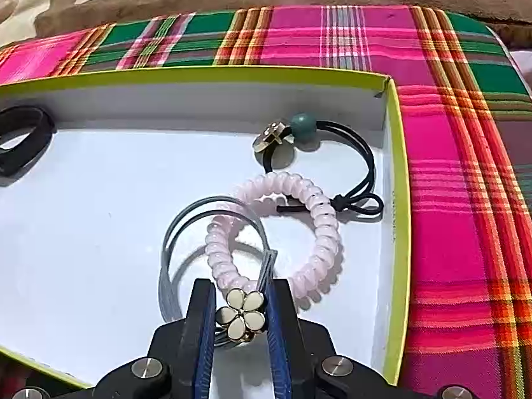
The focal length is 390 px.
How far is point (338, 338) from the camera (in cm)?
12.9
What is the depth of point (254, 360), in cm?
12.8
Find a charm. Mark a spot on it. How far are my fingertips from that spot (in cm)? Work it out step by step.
Where the fingertips would meet: pixel (240, 301), depth ≈ 12.9 cm
Charm: pixel (241, 317), depth ≈ 11.7 cm
Ahead = object depth − fingertip depth = 11.7 − 12.9 = -1.2 cm
Right of the fingertips ≈ 0.0 cm
Down from the fingertips ≈ 0.1 cm
Distance = √(ahead² + right² + down²) = √((-1.2)² + 0.0² + 0.1²) = 1.2 cm
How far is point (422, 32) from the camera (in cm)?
24.9
